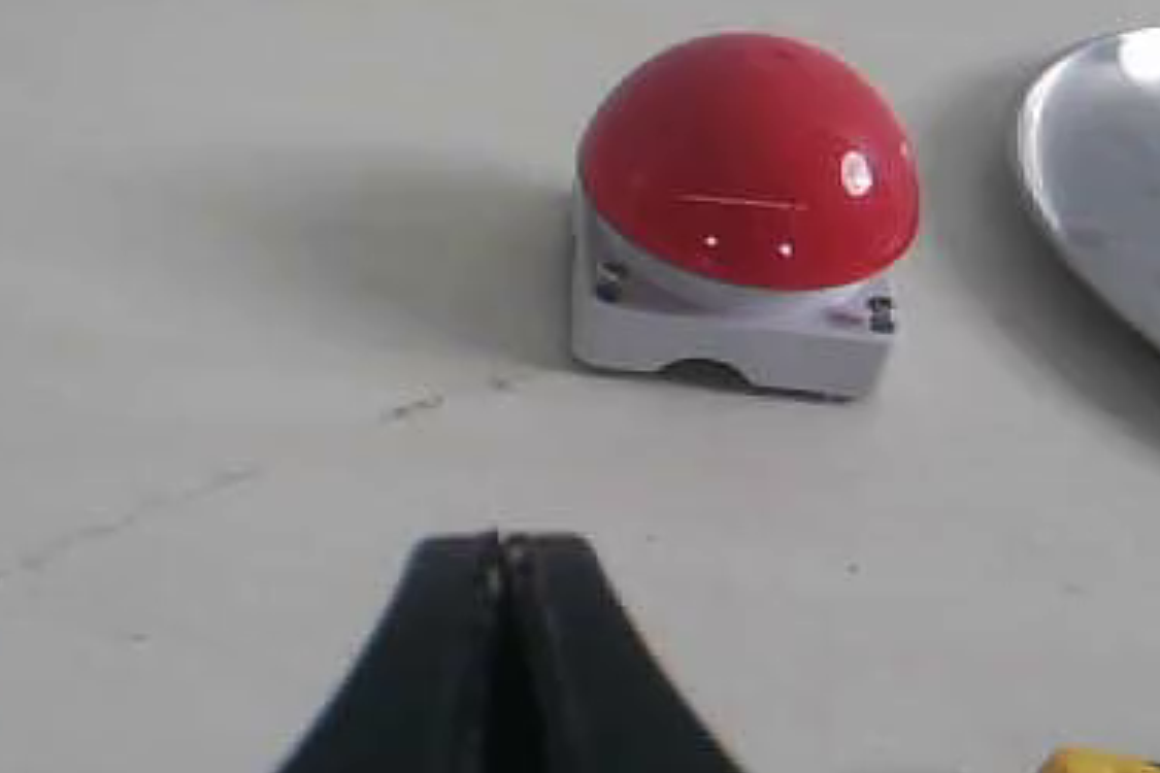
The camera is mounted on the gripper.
- What width must the gripper clear to close on the red button in millimeters?
= 89
